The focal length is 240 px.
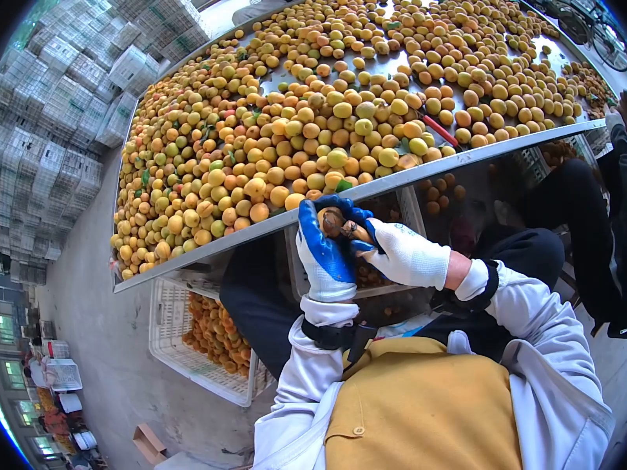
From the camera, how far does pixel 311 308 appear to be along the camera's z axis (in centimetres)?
32.0

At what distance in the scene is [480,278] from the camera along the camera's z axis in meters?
0.242

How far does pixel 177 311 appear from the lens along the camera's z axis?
90.5 centimetres

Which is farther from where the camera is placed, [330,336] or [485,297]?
[330,336]

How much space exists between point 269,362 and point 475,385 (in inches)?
17.37

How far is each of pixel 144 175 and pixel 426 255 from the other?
0.835 meters

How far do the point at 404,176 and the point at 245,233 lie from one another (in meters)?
0.337

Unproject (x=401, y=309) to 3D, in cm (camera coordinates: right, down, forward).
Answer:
(30.0, 25.5, 75.6)

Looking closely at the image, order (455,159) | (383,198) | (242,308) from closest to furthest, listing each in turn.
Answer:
(455,159) < (242,308) < (383,198)

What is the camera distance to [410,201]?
59.0cm

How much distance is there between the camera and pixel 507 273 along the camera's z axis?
9.61 inches

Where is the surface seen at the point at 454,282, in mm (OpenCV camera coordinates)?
(176, 60, 259)

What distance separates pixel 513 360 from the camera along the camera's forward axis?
23.0cm

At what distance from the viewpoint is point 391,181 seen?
0.421 m

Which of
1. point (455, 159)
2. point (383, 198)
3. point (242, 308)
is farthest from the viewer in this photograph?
point (383, 198)

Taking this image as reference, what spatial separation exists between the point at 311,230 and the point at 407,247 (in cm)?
12.5

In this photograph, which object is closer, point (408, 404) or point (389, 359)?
point (408, 404)

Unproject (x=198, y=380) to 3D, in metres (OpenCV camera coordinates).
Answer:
(-0.409, 0.512, 0.667)

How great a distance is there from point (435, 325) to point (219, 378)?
2.451 feet

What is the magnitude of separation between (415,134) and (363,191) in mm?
171

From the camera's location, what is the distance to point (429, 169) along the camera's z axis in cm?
40.5

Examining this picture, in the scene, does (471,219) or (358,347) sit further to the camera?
(471,219)

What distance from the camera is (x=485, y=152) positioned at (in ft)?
1.213
